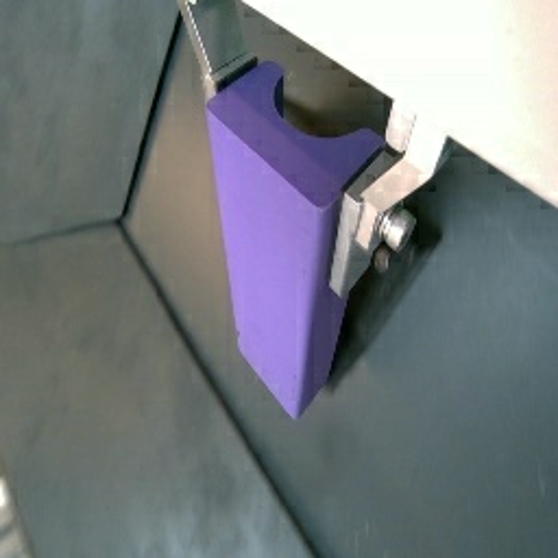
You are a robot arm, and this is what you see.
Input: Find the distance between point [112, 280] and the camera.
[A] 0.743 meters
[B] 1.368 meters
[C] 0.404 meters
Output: C
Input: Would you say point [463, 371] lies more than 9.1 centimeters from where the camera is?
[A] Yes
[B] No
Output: A
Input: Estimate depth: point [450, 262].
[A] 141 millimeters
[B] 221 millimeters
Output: B
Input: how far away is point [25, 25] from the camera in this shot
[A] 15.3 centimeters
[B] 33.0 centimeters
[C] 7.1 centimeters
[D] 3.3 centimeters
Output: B
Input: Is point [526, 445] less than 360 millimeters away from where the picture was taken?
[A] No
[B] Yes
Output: B
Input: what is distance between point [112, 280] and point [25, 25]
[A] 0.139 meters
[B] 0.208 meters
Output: B
